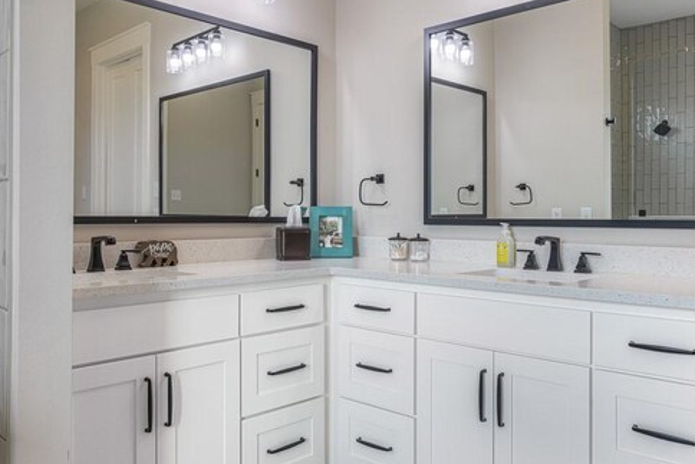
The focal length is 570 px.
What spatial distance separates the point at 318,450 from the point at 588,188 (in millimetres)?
1453

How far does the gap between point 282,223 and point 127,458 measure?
1.32 m

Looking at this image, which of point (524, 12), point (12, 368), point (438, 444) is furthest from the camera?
point (524, 12)

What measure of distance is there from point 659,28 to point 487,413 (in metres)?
1.45

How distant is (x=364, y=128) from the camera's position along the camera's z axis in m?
2.93

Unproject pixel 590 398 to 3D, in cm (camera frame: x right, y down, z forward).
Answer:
(69, 47, 161)

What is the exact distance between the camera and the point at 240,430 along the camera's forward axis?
200 cm

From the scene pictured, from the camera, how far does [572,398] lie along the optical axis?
1.64 meters

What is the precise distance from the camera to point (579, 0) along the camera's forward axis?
85.0 inches

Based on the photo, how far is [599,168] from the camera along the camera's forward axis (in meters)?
2.12

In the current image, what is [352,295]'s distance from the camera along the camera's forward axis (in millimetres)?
2211

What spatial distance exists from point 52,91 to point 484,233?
183 cm

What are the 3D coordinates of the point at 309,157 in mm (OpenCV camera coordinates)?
(-191, -378, 2905)

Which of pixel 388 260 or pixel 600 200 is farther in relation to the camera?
pixel 388 260

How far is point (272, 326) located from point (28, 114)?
49.9 inches

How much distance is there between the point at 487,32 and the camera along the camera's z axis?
2435 millimetres

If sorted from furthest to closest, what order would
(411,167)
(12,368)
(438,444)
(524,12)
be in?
(411,167)
(524,12)
(438,444)
(12,368)

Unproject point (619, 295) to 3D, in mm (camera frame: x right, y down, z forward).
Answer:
(743, 172, 1544)

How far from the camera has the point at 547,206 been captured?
2.25m

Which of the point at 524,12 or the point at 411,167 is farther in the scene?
the point at 411,167

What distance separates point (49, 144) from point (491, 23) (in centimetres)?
196

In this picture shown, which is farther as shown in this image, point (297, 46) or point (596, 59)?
point (297, 46)

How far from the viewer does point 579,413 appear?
1631mm
